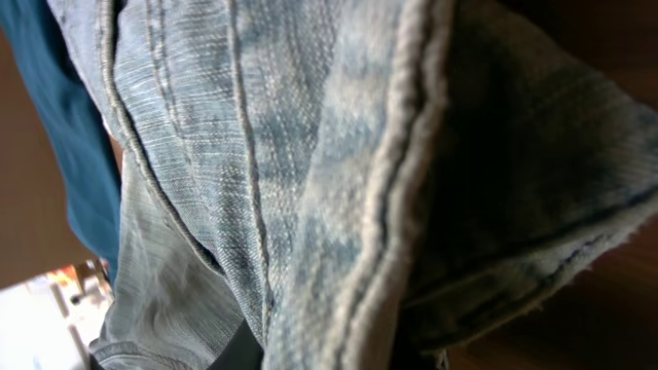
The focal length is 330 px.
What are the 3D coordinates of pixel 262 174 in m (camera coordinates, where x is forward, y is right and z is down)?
(0.094, -0.018, -0.003)

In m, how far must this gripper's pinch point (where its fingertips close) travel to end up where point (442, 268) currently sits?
0.034

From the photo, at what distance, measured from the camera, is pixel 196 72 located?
100 millimetres

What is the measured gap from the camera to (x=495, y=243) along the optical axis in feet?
0.284

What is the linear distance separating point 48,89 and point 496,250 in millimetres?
461

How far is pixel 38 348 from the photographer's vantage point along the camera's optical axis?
200.7 cm

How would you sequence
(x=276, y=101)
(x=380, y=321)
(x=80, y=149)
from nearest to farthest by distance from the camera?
(x=380, y=321) → (x=276, y=101) → (x=80, y=149)

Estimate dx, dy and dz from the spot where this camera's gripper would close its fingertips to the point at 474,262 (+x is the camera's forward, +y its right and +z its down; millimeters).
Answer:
(-8, 39, -14)

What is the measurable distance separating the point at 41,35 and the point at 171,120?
0.328 meters

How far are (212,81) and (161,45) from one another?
2.3 centimetres

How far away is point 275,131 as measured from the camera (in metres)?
0.091

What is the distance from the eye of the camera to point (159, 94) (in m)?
0.107

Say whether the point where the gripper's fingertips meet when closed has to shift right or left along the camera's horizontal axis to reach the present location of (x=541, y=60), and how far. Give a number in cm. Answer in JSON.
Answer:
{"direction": "right", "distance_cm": 5.2}

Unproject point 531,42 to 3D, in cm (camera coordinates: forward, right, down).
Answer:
(7.9, 4.9, -3.4)

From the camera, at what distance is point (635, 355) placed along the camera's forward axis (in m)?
0.079

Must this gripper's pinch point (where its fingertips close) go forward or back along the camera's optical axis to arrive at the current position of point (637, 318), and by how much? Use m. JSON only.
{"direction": "back", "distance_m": 0.017}

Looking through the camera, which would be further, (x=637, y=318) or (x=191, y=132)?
(x=191, y=132)

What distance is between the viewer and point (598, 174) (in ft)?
0.255

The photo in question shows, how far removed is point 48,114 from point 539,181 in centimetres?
51.7

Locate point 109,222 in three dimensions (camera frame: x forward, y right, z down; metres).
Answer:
(0.488, -0.319, 0.057)

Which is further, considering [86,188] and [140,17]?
[86,188]

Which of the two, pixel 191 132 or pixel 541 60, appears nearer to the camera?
pixel 541 60

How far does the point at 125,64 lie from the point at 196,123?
0.118 ft

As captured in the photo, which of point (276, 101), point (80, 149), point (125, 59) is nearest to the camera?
point (276, 101)

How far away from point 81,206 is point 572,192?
603 mm

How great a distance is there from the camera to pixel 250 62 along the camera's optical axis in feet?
0.301

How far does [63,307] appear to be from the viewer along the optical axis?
2040 millimetres
